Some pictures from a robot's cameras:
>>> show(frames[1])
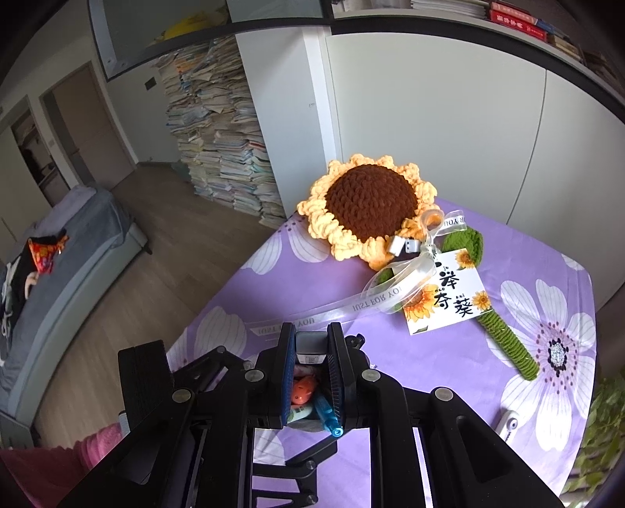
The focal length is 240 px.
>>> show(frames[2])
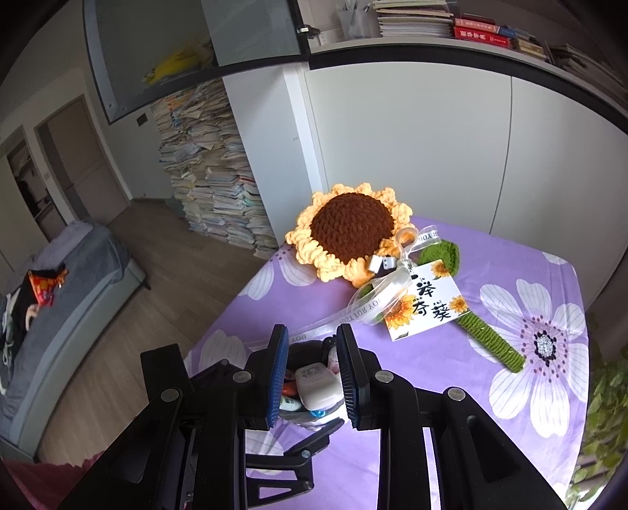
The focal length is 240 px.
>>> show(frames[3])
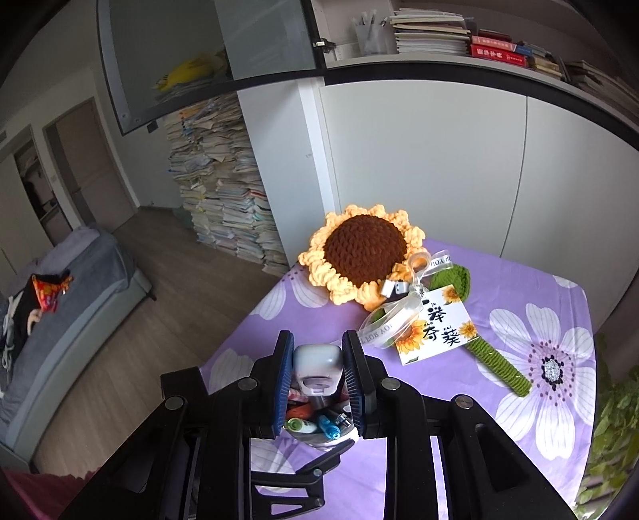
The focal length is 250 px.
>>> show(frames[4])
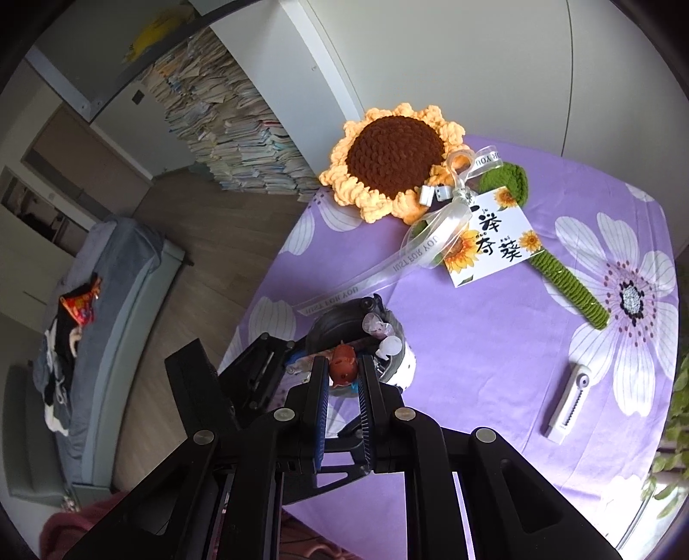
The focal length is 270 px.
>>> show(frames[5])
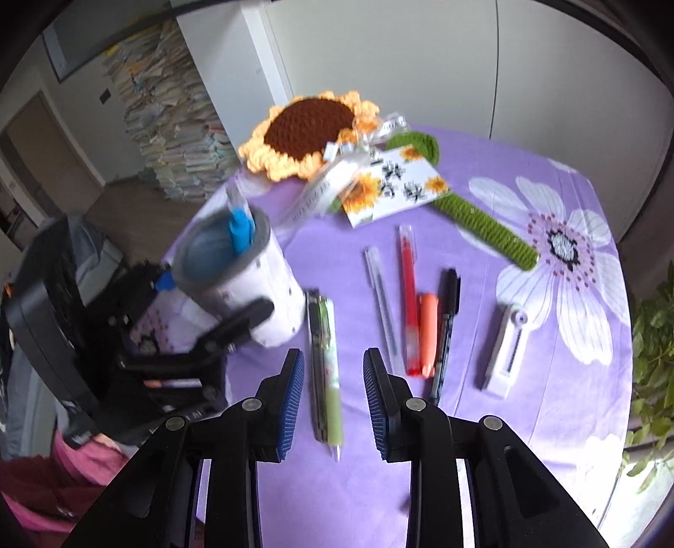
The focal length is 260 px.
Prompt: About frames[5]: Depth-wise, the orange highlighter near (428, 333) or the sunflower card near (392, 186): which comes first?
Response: orange highlighter

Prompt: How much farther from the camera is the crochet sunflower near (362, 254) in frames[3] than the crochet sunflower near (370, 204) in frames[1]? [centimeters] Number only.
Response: 5.6

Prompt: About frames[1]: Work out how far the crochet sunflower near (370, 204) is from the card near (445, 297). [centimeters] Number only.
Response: 14.8

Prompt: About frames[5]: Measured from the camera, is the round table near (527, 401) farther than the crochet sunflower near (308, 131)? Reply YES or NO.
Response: NO.

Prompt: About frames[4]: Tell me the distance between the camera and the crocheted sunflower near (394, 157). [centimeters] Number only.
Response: 27.8

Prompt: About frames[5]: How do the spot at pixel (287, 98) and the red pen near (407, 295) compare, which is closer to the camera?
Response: red pen near (407, 295)

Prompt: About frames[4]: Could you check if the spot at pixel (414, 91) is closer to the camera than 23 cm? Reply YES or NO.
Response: NO.

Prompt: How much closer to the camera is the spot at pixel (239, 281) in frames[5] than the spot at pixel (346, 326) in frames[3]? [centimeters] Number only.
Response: 21.1

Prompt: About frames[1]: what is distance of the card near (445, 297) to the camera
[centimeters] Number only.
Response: 23.9

